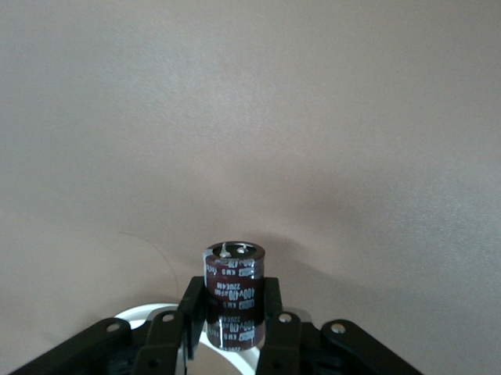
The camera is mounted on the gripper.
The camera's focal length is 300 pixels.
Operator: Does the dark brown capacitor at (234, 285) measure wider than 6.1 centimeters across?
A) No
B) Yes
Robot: A)
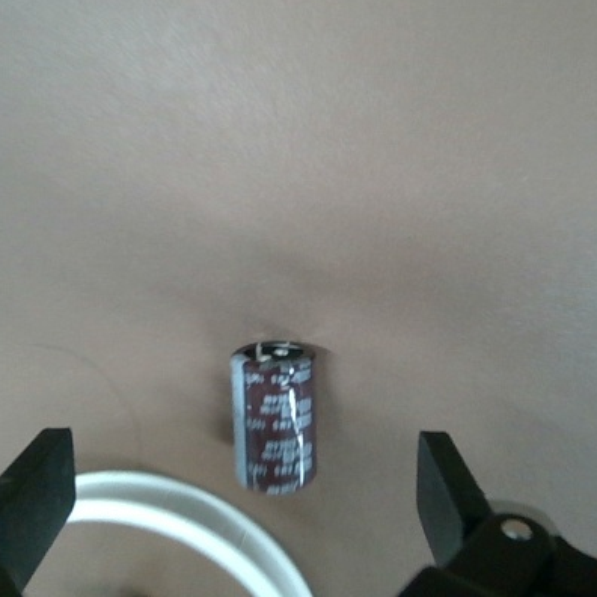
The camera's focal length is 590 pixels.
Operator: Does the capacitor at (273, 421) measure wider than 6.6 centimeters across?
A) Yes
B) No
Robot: B)
